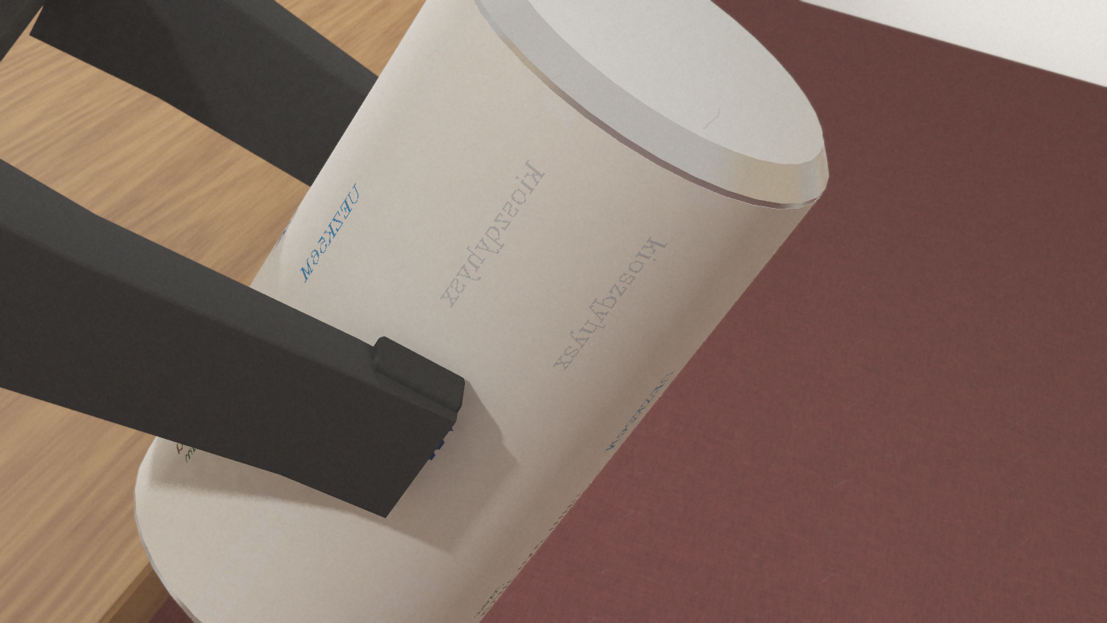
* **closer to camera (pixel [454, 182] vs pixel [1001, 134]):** pixel [454, 182]
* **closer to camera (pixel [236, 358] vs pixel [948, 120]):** pixel [236, 358]
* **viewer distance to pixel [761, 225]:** 0.253 m
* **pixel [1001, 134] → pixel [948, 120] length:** 0.121 m
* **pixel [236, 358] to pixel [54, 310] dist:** 0.025 m
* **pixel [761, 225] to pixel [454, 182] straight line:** 0.044 m
